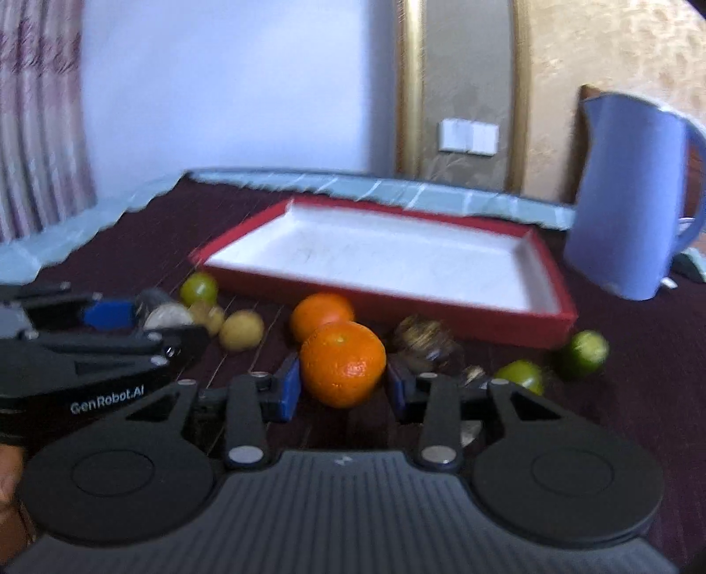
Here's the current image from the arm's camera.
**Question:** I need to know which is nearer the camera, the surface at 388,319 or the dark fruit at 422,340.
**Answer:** the dark fruit at 422,340

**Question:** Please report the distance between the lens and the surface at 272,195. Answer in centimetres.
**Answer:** 56.8 centimetres

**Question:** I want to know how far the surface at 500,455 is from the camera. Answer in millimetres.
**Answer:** 53 millimetres

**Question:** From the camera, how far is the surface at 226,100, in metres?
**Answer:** 0.940 metres

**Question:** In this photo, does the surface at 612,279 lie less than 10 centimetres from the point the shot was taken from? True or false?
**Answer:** false

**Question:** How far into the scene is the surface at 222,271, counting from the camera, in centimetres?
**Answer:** 27.0 centimetres

